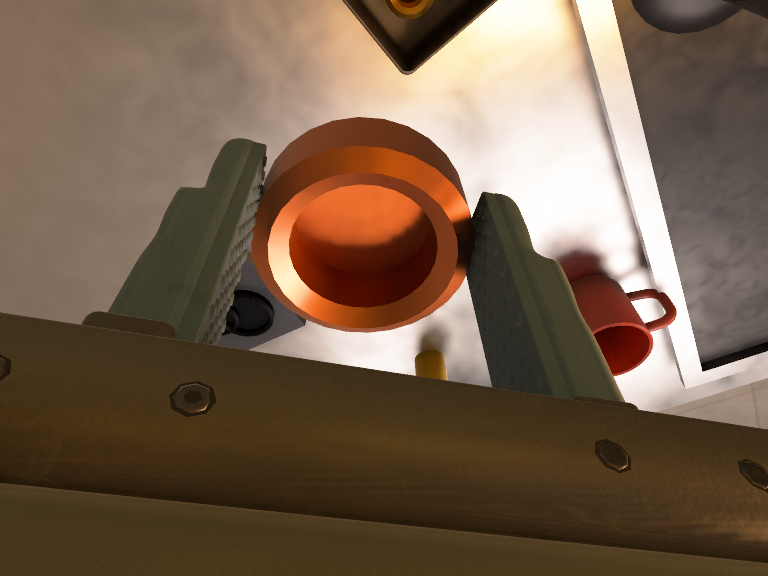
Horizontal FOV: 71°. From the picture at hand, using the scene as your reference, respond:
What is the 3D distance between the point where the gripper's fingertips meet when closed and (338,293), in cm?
3.0

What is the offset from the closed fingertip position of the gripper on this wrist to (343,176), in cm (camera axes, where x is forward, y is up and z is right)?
(-2.2, 0.2, -0.6)

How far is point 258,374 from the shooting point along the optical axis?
6.3cm

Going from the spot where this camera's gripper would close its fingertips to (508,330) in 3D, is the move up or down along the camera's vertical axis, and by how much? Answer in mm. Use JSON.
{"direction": "down", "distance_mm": 34}

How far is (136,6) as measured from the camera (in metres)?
0.441

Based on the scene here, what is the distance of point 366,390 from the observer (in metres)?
0.065

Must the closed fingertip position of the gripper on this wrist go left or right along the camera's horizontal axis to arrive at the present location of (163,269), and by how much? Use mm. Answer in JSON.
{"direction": "left", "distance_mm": 34}

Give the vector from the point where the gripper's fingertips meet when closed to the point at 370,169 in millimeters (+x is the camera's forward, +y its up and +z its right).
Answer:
(-23, 3, 1)

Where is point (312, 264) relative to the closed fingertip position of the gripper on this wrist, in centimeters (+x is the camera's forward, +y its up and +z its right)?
(1.1, -1.8, -1.8)

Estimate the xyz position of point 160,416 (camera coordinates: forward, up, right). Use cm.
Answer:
(5.6, -1.3, -2.3)

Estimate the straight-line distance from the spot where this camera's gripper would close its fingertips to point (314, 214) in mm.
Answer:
18

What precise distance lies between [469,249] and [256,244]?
0.056m

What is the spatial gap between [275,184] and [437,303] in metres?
0.056

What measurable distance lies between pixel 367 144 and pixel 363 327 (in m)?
0.055

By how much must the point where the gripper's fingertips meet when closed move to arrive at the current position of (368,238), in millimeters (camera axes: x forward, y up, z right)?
(12, -10, -1)

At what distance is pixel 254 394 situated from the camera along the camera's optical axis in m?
0.061

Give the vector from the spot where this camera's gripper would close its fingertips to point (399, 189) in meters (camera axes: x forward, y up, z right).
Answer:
(-0.017, 0.000, 0.008)

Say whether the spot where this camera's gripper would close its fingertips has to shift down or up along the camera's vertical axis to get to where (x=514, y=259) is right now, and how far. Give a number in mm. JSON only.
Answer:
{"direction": "down", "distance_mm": 18}

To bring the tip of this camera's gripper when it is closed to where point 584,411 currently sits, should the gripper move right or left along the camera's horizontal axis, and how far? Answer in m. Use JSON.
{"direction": "right", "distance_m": 0.030}

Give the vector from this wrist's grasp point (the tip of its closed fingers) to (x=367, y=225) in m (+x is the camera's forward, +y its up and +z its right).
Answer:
(0.009, -0.006, -0.001)
